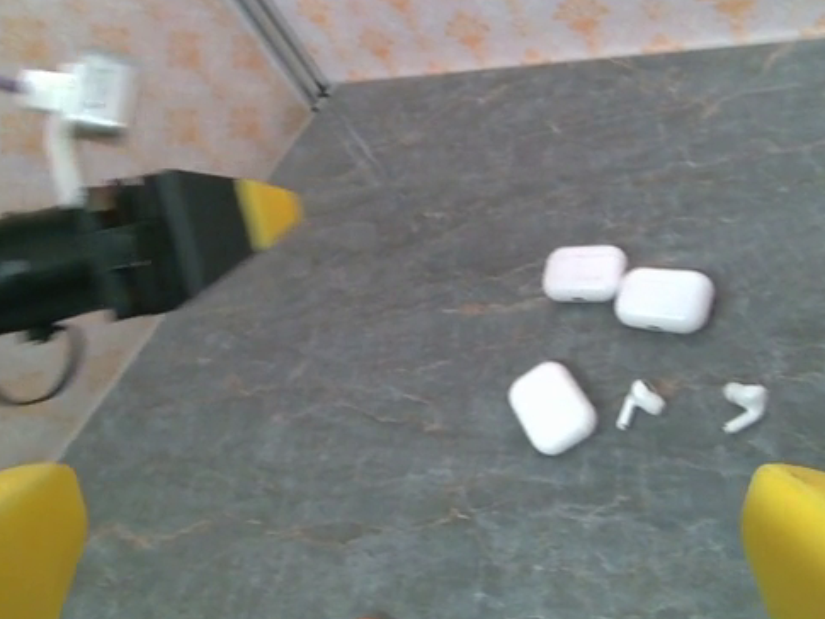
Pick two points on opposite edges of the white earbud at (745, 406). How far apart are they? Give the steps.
Actual size ≈ 2.5 cm
Endpoints: (745, 385), (745, 429)
Size in the image = 429 - 385 = 44 px
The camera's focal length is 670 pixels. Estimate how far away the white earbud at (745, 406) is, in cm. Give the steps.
Distance = focal length * actual size / size in the image = 670 * 2.5 / 44 = 38.1 cm
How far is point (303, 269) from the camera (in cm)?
67.8
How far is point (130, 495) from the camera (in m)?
0.584
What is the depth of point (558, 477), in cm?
41.0
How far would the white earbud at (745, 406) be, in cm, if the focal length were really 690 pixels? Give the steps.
Distance = focal length * actual size / size in the image = 690 * 2.5 / 44 = 39.2 cm
